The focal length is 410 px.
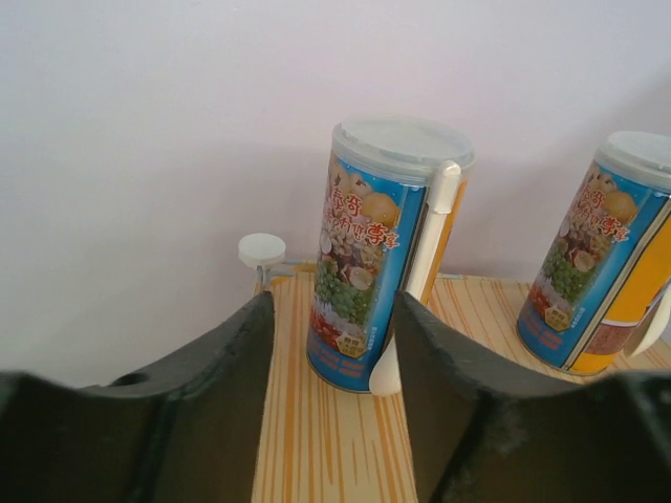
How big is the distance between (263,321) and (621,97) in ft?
1.453

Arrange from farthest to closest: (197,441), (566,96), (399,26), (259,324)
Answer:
(566,96)
(399,26)
(259,324)
(197,441)

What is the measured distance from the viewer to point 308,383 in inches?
9.16

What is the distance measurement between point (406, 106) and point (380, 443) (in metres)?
0.292

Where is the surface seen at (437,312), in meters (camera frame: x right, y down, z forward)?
(0.073, 0.045, 0.301)

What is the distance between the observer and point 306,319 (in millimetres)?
277

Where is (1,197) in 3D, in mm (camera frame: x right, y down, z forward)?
(-318, -52, 381)

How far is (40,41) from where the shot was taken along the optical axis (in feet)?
1.026

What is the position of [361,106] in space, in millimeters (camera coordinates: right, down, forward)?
(21, -133, 372)

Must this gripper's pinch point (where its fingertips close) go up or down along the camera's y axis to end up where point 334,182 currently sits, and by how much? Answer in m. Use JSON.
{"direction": "up", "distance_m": 0.050}

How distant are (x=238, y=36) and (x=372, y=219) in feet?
0.785

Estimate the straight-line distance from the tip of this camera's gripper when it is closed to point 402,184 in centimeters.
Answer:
5.6

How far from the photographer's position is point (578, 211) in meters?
0.238

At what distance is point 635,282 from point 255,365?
0.718 ft

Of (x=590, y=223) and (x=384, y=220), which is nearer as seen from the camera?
(x=384, y=220)

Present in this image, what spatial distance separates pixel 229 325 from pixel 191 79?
0.299 metres

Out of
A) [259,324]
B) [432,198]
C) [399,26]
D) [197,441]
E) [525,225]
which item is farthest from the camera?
[525,225]

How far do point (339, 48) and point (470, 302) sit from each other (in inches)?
9.24

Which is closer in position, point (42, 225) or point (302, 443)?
point (302, 443)

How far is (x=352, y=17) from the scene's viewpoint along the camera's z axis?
1.077ft

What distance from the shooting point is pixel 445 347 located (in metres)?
0.093

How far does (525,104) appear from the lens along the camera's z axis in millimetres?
391

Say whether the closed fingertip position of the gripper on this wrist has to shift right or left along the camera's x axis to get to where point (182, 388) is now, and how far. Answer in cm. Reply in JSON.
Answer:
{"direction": "left", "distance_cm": 2.4}

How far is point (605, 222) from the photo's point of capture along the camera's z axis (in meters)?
0.219

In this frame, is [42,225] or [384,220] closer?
[384,220]

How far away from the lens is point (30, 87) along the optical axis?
330mm

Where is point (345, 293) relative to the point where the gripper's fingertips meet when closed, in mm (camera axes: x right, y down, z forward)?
(6, 2, 53)
